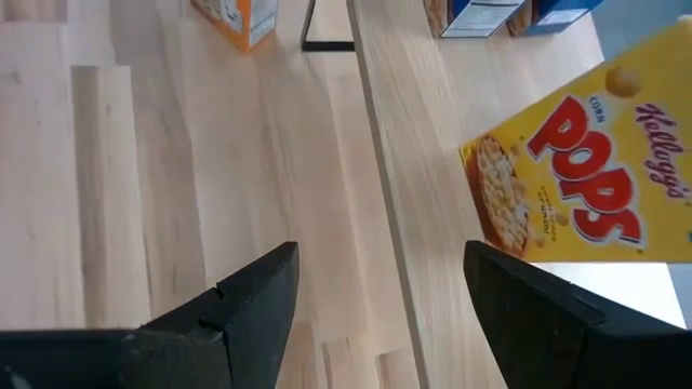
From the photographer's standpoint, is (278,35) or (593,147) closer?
(593,147)

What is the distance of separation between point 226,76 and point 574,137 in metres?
0.299

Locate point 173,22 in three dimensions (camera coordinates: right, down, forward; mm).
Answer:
(-169, -163, 327)

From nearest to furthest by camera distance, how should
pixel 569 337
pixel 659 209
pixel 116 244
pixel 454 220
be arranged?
1. pixel 569 337
2. pixel 659 209
3. pixel 454 220
4. pixel 116 244

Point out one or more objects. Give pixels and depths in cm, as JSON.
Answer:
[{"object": "yellow box", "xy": [584, 184], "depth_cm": 13.9}, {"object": "shelf", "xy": [433, 162], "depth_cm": 20.6}]

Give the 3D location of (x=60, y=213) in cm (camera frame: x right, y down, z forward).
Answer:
(-23.1, 1.4, 27.3)

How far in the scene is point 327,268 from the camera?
32.5 cm

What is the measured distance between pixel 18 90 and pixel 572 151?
1.288 ft

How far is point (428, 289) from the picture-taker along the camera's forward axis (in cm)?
19.1

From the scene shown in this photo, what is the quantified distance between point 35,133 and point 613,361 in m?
0.380

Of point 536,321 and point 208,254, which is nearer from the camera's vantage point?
point 536,321

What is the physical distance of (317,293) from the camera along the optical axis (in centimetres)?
31.8

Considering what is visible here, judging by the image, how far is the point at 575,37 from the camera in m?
0.259

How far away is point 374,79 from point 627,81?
123mm

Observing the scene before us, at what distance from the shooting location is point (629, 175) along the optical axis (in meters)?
0.123

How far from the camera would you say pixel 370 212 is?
13.68 inches

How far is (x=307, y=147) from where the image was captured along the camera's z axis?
34.2 centimetres

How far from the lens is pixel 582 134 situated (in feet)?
0.449
